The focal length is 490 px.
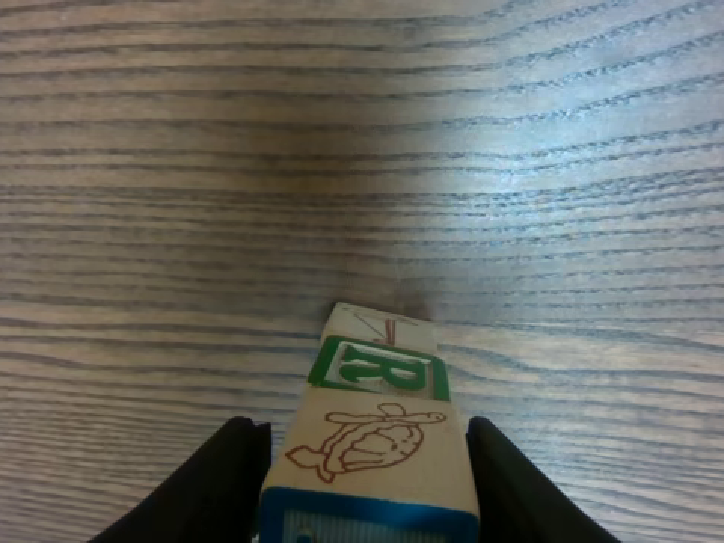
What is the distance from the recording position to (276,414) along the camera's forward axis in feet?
0.540

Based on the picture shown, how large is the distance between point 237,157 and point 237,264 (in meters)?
0.033

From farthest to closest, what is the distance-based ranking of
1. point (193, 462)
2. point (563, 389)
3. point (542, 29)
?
point (563, 389) > point (542, 29) > point (193, 462)

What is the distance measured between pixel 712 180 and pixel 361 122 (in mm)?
98

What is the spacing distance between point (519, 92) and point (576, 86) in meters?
0.015

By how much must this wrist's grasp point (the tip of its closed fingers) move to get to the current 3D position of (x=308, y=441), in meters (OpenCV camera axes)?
(-0.005, -0.007, -0.018)

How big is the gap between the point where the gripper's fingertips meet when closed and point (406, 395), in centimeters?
1.6

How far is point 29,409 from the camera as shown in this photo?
0.572 feet

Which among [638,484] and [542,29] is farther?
[638,484]

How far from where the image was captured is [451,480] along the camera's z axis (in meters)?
0.073

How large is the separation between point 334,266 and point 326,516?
92mm

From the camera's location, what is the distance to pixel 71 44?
0.145 m

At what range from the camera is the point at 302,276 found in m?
0.154

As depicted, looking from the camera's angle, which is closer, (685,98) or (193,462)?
(193,462)

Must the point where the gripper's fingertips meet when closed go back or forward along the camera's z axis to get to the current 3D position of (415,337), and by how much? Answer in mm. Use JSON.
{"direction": "forward", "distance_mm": 40}

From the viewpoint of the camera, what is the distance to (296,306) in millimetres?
156

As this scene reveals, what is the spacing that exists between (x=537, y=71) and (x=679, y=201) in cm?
5.4

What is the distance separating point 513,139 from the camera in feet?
0.456

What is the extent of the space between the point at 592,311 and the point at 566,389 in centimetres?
2.6

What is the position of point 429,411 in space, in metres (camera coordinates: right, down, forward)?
(0.012, 0.026, 0.091)

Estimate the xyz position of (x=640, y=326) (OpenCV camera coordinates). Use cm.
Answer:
(8.2, 1.6, 14.7)

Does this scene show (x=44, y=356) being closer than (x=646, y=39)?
No

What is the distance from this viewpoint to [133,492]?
0.583 ft

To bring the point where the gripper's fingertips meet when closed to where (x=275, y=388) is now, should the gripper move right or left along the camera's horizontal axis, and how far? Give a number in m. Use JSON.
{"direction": "left", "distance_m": 0.025}

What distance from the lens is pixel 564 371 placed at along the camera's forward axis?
0.152m

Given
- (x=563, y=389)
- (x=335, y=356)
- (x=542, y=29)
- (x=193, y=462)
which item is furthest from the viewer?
(x=563, y=389)

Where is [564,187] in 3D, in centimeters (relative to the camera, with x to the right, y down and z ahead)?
(5.7, -2.4, 14.1)
